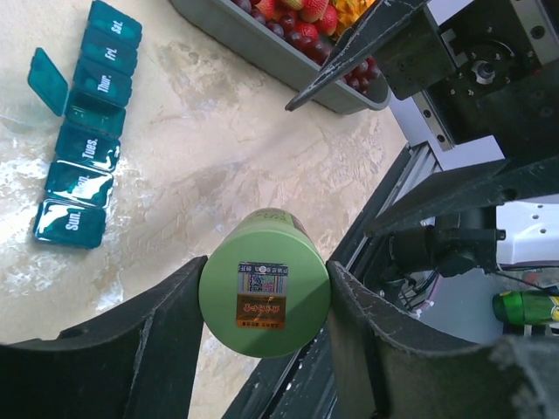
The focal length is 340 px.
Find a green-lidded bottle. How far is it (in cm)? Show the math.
Location: (515, 307)
Edges: (525, 291), (525, 324)
Span in pixels = 324 - 291 = 33 px
Real span ≈ 6.6 cm
Depth = focal length × real span / span in pixels = 340 × 6.6 / 33 = 68.0 cm
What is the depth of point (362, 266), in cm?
46.0
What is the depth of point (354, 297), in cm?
10.0
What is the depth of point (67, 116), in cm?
24.1
